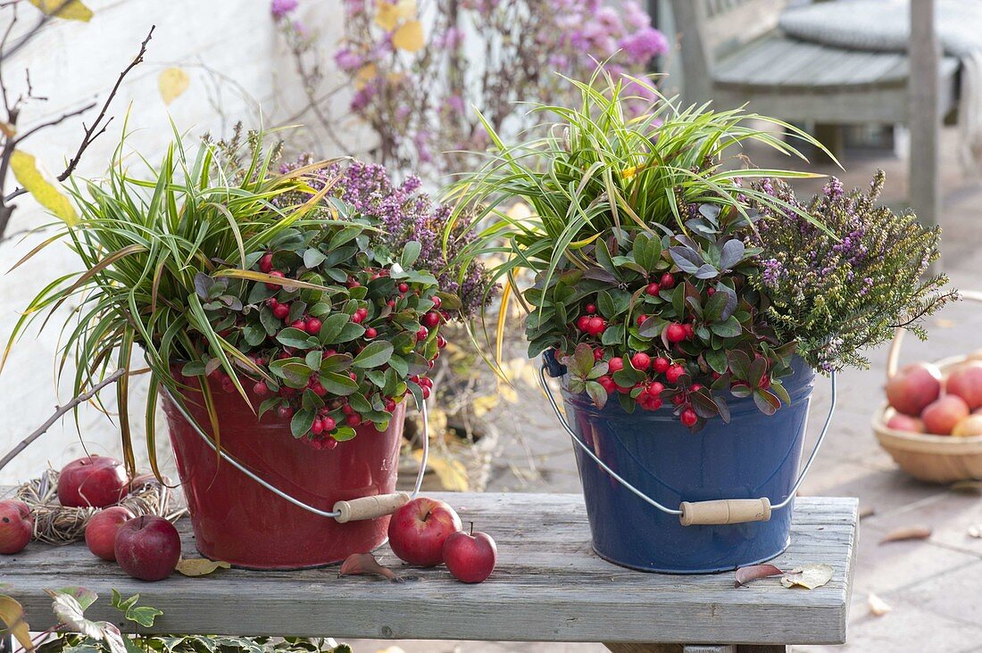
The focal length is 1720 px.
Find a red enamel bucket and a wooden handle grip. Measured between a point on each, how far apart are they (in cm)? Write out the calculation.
Red enamel bucket: at (285, 469), depth: about 174.0 cm
Wooden handle grip: at (725, 510), depth: about 168.3 cm
Difference across the image: about 43.9 cm
Depth difference = 174.0 - 168.3 = 5.7 cm
Straight-line distance = sqrt(difference across the image^2 + depth difference^2) = sqrt(43.9^2 + 5.7^2) = 44.3 cm
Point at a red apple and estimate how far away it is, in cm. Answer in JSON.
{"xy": [422, 530], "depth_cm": 175.2}
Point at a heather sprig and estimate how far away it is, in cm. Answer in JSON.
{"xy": [844, 271], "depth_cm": 164.2}
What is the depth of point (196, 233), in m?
1.718
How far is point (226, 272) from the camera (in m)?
1.659
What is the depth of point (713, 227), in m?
1.686
